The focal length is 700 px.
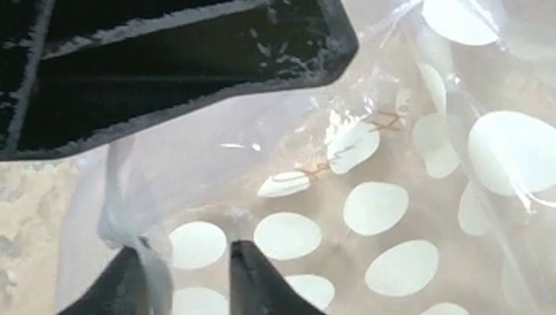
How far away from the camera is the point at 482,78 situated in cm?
34.0

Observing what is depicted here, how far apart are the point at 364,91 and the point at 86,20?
263 millimetres

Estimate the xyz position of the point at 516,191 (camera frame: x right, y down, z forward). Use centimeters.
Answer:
(10.1, 1.4, 31.5)

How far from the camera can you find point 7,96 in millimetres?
93

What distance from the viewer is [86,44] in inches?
4.20

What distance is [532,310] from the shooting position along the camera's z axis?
29.8 cm

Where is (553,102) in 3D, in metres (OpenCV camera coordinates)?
(0.121, -0.025, 0.327)

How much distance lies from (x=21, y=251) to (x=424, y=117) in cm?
24.2

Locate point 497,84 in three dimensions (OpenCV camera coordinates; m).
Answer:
(0.100, -0.034, 0.337)

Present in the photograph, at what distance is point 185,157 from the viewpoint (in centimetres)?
37.3

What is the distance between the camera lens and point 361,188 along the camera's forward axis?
339mm

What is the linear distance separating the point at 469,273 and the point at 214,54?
0.702 feet

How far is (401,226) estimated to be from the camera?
32.6 centimetres

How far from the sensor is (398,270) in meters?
0.320

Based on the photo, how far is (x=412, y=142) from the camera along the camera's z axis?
1.109ft

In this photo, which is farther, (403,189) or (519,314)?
(403,189)

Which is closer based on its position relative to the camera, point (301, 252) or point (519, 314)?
point (519, 314)

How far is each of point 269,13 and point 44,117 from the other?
0.045m

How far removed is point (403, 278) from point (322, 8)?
207 millimetres

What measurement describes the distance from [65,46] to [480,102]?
0.263m
